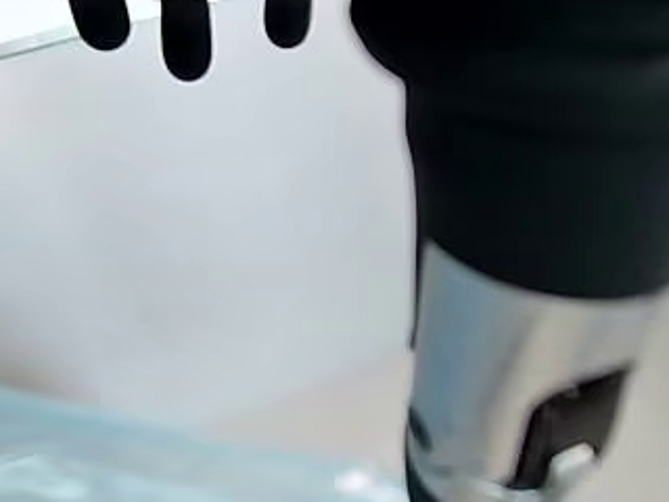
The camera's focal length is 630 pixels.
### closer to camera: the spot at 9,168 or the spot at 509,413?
The spot at 509,413

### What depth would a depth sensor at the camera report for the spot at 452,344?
9.9 cm

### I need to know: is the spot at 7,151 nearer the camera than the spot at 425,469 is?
No

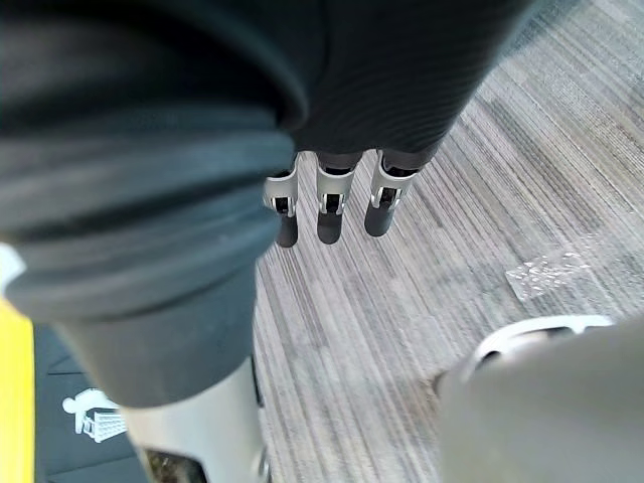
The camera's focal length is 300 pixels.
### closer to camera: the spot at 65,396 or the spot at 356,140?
The spot at 356,140

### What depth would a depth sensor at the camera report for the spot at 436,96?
6.6 cm

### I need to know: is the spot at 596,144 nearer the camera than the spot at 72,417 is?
No

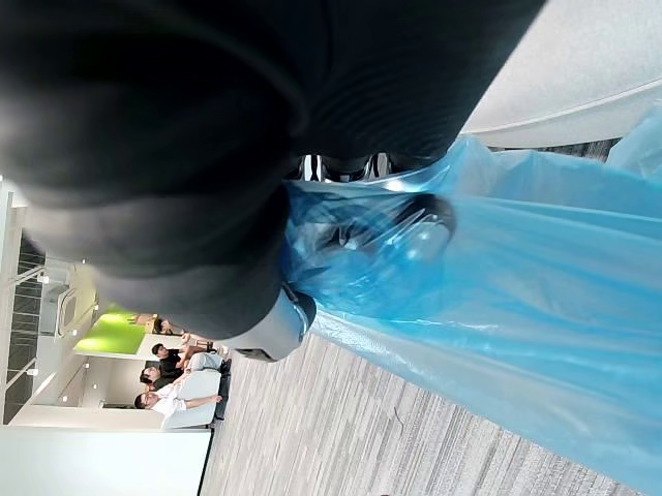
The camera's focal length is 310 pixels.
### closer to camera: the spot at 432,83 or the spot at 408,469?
The spot at 432,83

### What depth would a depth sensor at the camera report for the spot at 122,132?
4.0 cm

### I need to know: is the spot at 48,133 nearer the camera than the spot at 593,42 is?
Yes

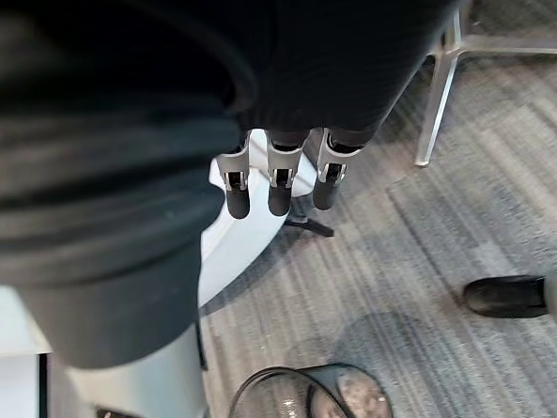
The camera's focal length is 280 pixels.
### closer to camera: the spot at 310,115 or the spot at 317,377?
The spot at 310,115

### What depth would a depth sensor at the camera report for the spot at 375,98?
7.0 cm

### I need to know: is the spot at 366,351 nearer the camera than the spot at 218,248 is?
No

